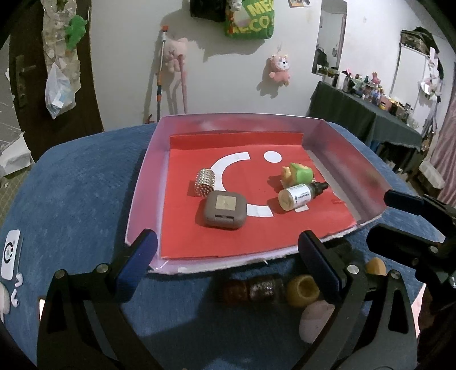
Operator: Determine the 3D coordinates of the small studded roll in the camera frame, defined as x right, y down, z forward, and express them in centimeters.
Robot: (-2.7, 0.0, 22.4)
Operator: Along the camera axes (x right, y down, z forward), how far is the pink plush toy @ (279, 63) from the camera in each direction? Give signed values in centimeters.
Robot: (38.0, -84.5, 101.1)
